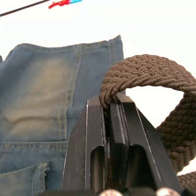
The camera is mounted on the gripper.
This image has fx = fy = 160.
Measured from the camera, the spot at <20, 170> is 7.5 inches away.
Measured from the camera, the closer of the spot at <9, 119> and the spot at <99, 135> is the spot at <99, 135>.
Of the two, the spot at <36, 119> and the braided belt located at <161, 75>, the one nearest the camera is the braided belt located at <161, 75>.
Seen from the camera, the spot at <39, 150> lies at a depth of 8.2 inches.
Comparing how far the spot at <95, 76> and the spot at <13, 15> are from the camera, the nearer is the spot at <95, 76>.
